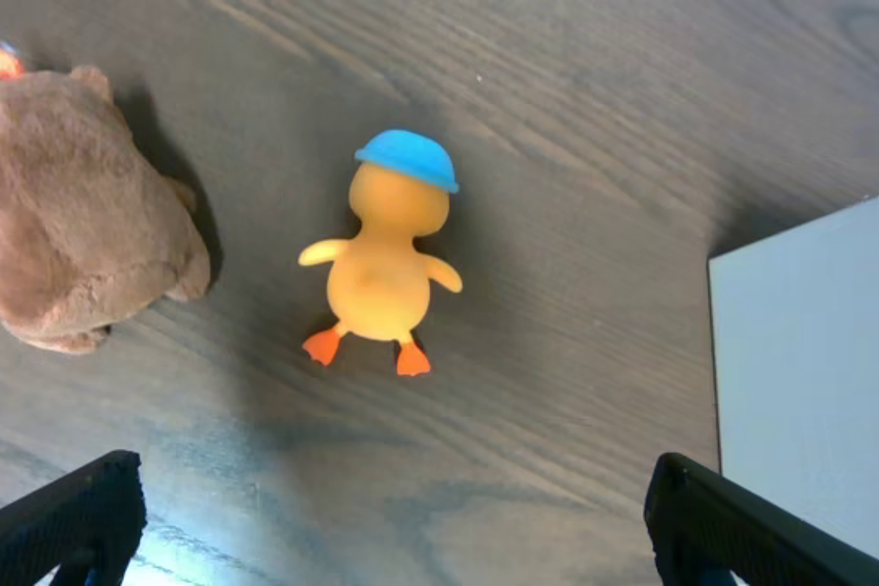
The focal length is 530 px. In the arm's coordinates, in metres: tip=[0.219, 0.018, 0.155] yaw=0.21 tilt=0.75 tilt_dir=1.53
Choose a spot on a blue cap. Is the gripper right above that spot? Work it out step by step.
Blue cap: at (404, 152)
Where the gripper would land: (305, 453)
Error right in the image ≈ 0.035 m
Error up in the image ≈ 0.137 m
Image right, in the arm's axes = (cos(yaw), sin(yaw)) = (cos(0.21), sin(0.21)) = (0.978, 0.208)
Image up, in the arm's axes = (-sin(yaw), cos(yaw)) = (-0.208, 0.978)
Move = error right × image right + error up × image up = 0.035 × (0.978, 0.208) + 0.137 × (-0.208, 0.978) = (0.006, 0.141) m
Target = tip + move = (0.219, 0.018) + (0.006, 0.141) = (0.225, 0.159) m
Length of the move = √(0.006² + 0.141²) = 0.141 m
Lined up (within 0.02 m)? 0.141 ≥ 0.02, so no
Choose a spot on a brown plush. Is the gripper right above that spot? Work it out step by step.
Brown plush: at (75, 236)
Where the gripper would land: (305, 453)
Error right in the image ≈ -0.089 m
Error up in the image ≈ 0.074 m
Image right, in the arm's axes = (cos(yaw), sin(yaw)) = (cos(0.21), sin(0.21)) = (0.978, 0.208)
Image up, in the arm's axes = (-sin(yaw), cos(yaw)) = (-0.208, 0.978)
Move = error right × image right + error up × image up = -0.089 × (0.978, 0.208) + 0.074 × (-0.208, 0.978) = (-0.102, 0.054) m
Target = tip + move = (0.219, 0.018) + (-0.102, 0.054) = (0.117, 0.072) m
Length of the move = √((-0.102)² + 0.054²) = 0.115 m
Lined up (within 0.02 m)? 0.115 ≥ 0.02, so no
